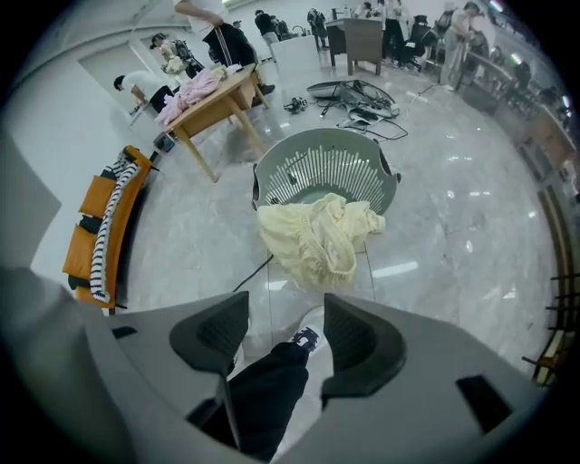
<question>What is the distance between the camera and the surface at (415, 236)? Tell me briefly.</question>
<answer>45.1cm or so.</answer>
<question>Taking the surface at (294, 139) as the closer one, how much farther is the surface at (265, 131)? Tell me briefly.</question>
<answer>by 56.4cm</answer>
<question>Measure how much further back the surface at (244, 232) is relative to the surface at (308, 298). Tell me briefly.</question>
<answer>The surface at (244, 232) sits 18.1cm further back.</answer>
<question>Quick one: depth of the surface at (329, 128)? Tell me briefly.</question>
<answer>34.0cm, roughly.</answer>
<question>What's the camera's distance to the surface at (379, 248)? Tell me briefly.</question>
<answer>Roughly 48.2cm from the viewpoint.</answer>
